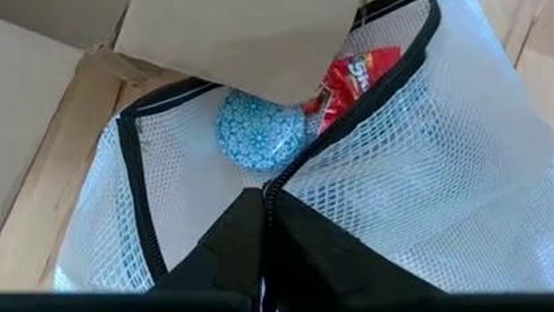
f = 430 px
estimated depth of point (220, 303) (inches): 1.4
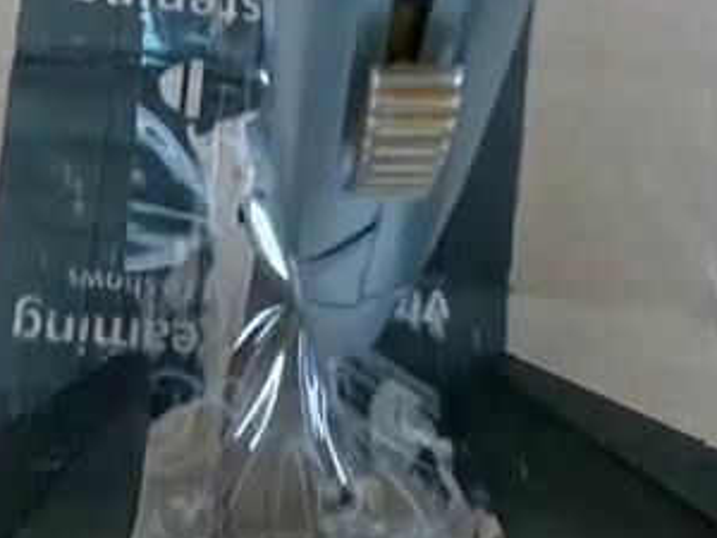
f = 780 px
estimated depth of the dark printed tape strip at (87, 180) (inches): 3.8
